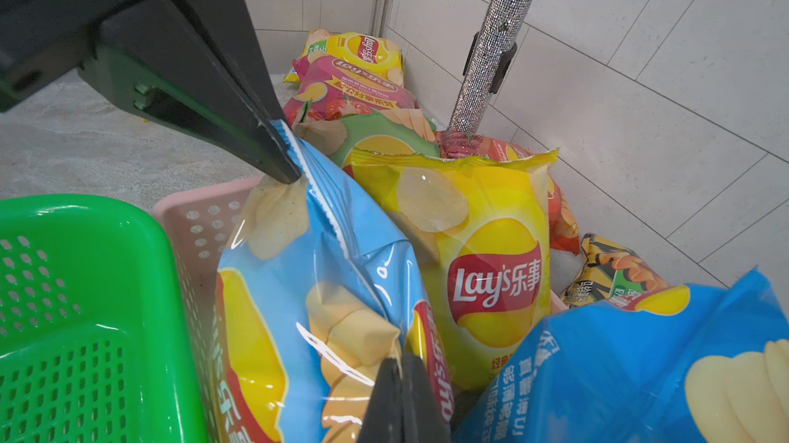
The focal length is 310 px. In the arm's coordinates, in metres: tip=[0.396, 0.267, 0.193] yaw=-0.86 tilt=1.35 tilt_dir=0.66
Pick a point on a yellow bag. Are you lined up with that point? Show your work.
Yellow bag: at (466, 207)
Where the gripper would land if lowered straight down: (402, 370)
Error right in the picture ≈ 0.039 m
Error up in the picture ≈ 0.091 m
Picture right, in the arm's axes = (cos(yaw), sin(yaw)) = (cos(-0.86), sin(-0.86)) = (0.652, -0.758)
Picture up, in the arm's axes = (-sin(yaw), cos(yaw)) = (0.758, 0.652)
Move = error right × picture right + error up × picture up = 0.039 × (0.652, -0.758) + 0.091 × (0.758, 0.652) = (0.094, 0.030) m
Goal = tip + move = (0.396, 0.267) + (0.094, 0.030) = (0.490, 0.297) m
Distance to move = √(0.094² + 0.030²) = 0.099 m
Lined up (within 0.02 m)? 0.099 ≥ 0.02, so no
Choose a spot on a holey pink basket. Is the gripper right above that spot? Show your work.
Holey pink basket: at (198, 214)
Where the gripper would land if lowered straight down: (402, 370)
Error right in the picture ≈ -0.144 m
Error up in the picture ≈ 0.140 m
Picture right, in the arm's axes = (cos(yaw), sin(yaw)) = (cos(-0.86), sin(-0.86)) = (0.652, -0.758)
Picture up, in the arm's axes = (-sin(yaw), cos(yaw)) = (0.758, 0.652)
Move = error right × picture right + error up × picture up = -0.144 × (0.652, -0.758) + 0.140 × (0.758, 0.652) = (0.012, 0.200) m
Goal = tip + move = (0.396, 0.267) + (0.012, 0.200) = (0.408, 0.467) m
Distance to move = √(0.012² + 0.200²) = 0.200 m
Lined up (within 0.02 m)? 0.200 ≥ 0.02, so no
